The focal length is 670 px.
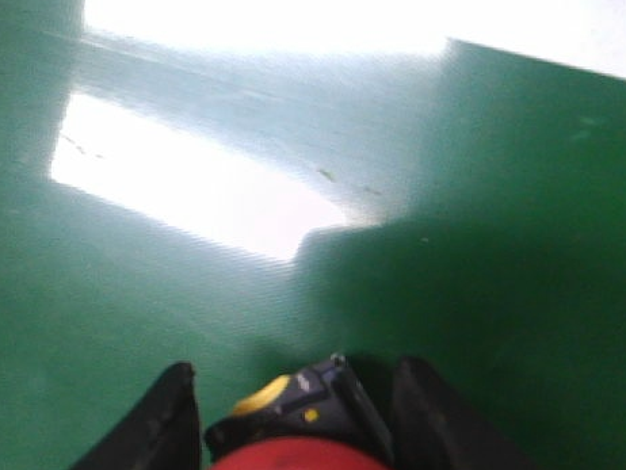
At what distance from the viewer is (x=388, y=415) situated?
159 mm

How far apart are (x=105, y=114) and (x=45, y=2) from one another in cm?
3.3

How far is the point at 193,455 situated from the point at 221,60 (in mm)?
99

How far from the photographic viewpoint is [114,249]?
0.17m

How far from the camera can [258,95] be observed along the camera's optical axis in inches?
6.45

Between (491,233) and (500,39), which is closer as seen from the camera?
(491,233)

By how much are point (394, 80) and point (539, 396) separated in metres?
0.08

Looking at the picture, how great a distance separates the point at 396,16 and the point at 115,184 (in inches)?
4.53

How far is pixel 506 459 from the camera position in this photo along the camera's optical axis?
0.08 metres

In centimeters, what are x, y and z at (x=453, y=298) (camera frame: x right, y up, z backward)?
(3.3, -1.5, -15.9)

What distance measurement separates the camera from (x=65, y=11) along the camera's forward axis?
0.553 ft

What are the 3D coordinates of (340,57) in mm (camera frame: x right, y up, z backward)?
(7, 43, -162)

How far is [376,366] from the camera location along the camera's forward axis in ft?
0.53

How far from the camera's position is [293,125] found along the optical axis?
0.535 ft

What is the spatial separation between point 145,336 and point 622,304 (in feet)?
0.37

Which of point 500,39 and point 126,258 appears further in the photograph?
point 500,39

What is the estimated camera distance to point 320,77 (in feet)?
0.53

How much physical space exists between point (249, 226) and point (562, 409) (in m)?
0.08

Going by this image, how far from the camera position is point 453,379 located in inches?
6.24

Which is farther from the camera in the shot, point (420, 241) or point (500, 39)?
point (500, 39)

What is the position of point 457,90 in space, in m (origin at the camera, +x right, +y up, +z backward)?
(0.034, 0.034, -0.159)
